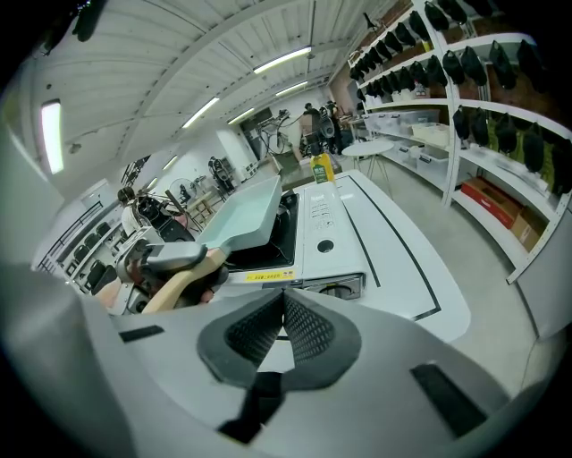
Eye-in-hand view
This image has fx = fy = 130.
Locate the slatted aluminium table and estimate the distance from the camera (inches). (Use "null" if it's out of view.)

null

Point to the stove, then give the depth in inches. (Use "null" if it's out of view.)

(326, 233), 8 in

